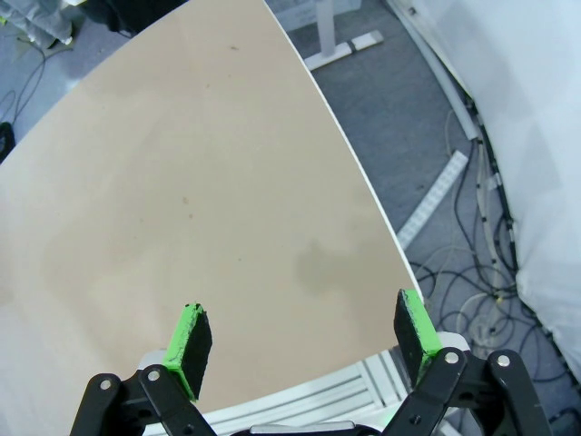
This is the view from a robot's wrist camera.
Which object has the greater depth, the spot at (397, 187) or the spot at (248, 359)?
Options: the spot at (397, 187) | the spot at (248, 359)
Answer: the spot at (397, 187)
Which object has the greater depth, the spot at (28, 145) or the spot at (260, 206)?
Options: the spot at (28, 145) | the spot at (260, 206)
Answer: the spot at (28, 145)
please estimate depth for the spot at (162, 213)
Options: 43.6 cm | 13.5 cm | 7.5 cm | 24.2 cm
Answer: 43.6 cm
How much distance lies between the spot at (362, 341) and the spot at (162, 213), point to point?
Options: 54.1 cm | 32.1 cm | 91.1 cm
Answer: 32.1 cm
Can you tell how far the spot at (362, 341) is from the camera?
Options: 40.0 cm | 131.1 cm | 237.3 cm | 72.4 cm
Answer: 40.0 cm
Tell me the distance from the viewpoint to the spot at (117, 108).
Options: 95.2 cm | 201.8 cm | 44.9 cm | 21.2 cm
Answer: 44.9 cm
